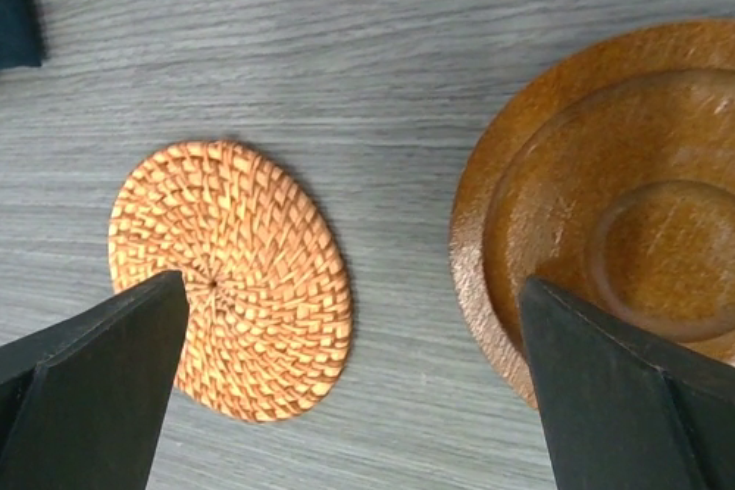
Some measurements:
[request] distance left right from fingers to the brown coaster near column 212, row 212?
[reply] Roughly 2 in to the left.
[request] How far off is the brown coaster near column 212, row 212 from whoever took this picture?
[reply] 8 in, roughly.
